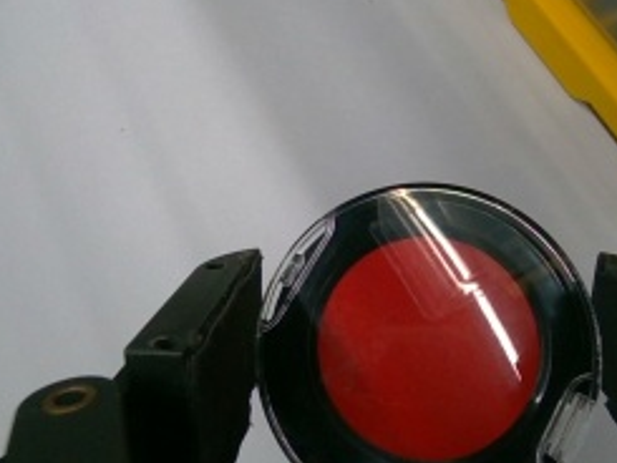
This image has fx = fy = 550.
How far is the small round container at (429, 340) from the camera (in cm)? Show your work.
Real size ≈ 5.1 cm
Opposite edges: (258, 357), (598, 357)
Size in pixels = 598 − 258 = 340 px
Distance = focal length × real size ÷ size in pixels = 550 × 5.1 ÷ 340 = 8.2 cm
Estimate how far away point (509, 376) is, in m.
0.08
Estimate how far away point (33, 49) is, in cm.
25.1
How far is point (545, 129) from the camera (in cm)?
23.1
